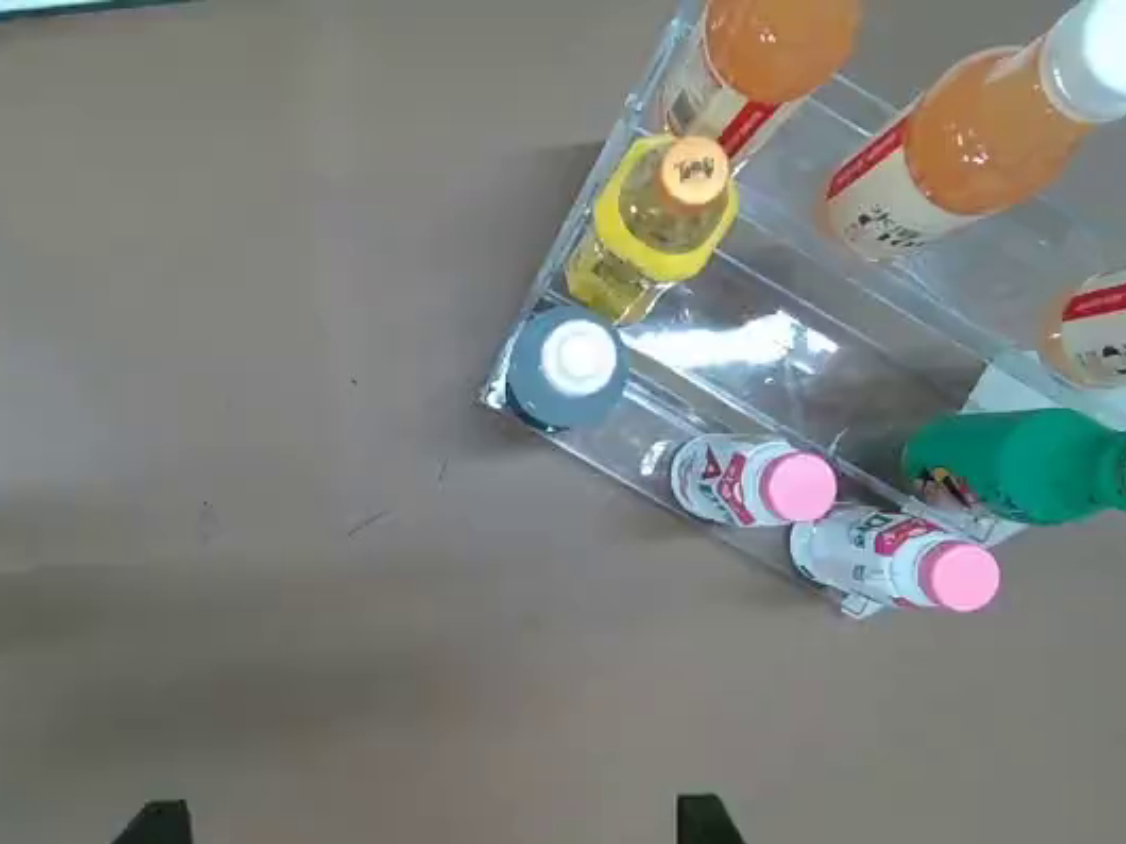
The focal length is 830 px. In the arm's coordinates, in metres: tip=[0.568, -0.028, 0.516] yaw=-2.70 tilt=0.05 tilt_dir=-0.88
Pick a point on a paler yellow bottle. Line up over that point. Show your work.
Paler yellow bottle: at (666, 207)
Going straight down, the gripper lands at: (487, 540)
Gap right in the picture ≈ 0.082 m
Gap up in the picture ≈ 0.171 m
Picture right, in the arm's axes = (cos(yaw), sin(yaw)) = (cos(-2.70), sin(-2.70)) = (-0.904, -0.427)
Picture up, in the arm's axes = (-sin(yaw), cos(yaw)) = (0.427, -0.904)
Move = gap right · picture right + gap up · picture up = 0.082 · (-0.904, -0.427) + 0.171 · (0.427, -0.904) = (-0.001, -0.190) m
Target = tip + move = (0.568, -0.028) + (-0.001, -0.190) = (0.567, -0.218) m
Distance to move = √((-0.001)² + (-0.190)²) = 0.190 m
Lined up before the move (within 0.02 m)? 0.190 ≥ 0.02, so no
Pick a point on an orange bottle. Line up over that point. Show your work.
Orange bottle: at (1005, 117)
Going straight down, the gripper lands at: (487, 540)
Gap right in the picture ≈ 0.199 m
Gap up in the picture ≈ 0.190 m
Picture right, in the arm's axes = (cos(yaw), sin(yaw)) = (cos(-2.70), sin(-2.70)) = (-0.904, -0.427)
Picture up, in the arm's axes = (-sin(yaw), cos(yaw)) = (0.427, -0.904)
Move = gap right · picture right + gap up · picture up = 0.199 · (-0.904, -0.427) + 0.190 · (0.427, -0.904) = (-0.099, -0.257) m
Target = tip + move = (0.568, -0.028) + (-0.099, -0.257) = (0.469, -0.285) m
Distance to move = √((-0.099)² + (-0.257)²) = 0.275 m
Lined up before the move (within 0.02 m)? 0.275 ≥ 0.02, so no
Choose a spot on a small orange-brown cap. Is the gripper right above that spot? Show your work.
Small orange-brown cap: at (693, 171)
Going straight down, the gripper lands at: (487, 540)
Gap right in the picture ≈ 0.091 m
Gap up in the picture ≈ 0.183 m
Picture right, in the arm's axes = (cos(yaw), sin(yaw)) = (cos(-2.70), sin(-2.70)) = (-0.904, -0.427)
Picture up, in the arm's axes = (-sin(yaw), cos(yaw)) = (0.427, -0.904)
Move = gap right · picture right + gap up · picture up = 0.091 · (-0.904, -0.427) + 0.183 · (0.427, -0.904) = (-0.004, -0.204) m
Target = tip + move = (0.568, -0.028) + (-0.004, -0.204) = (0.564, -0.232) m
Distance to move = √((-0.004)² + (-0.204)²) = 0.204 m
Lined up (within 0.02 m)? 0.204 ≥ 0.02, so no
